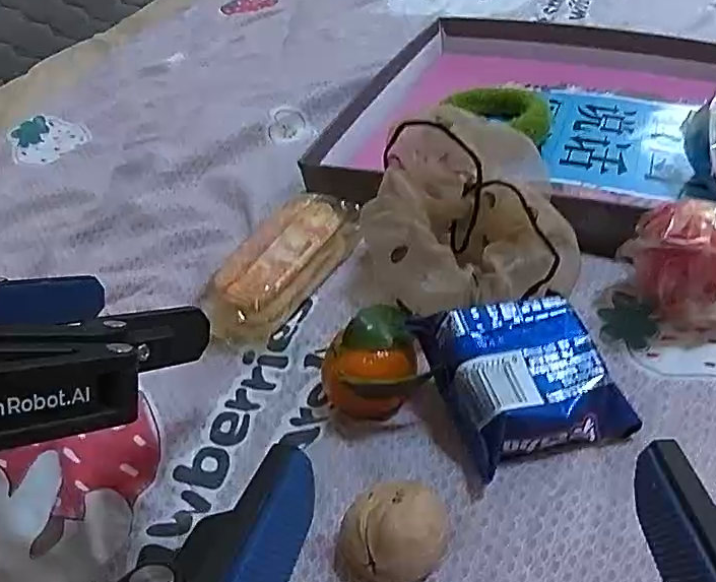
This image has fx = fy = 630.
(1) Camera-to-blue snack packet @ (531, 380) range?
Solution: 7.9 inches
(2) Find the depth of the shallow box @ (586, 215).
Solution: 10.7 inches
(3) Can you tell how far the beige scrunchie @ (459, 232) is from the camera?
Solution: 10.7 inches
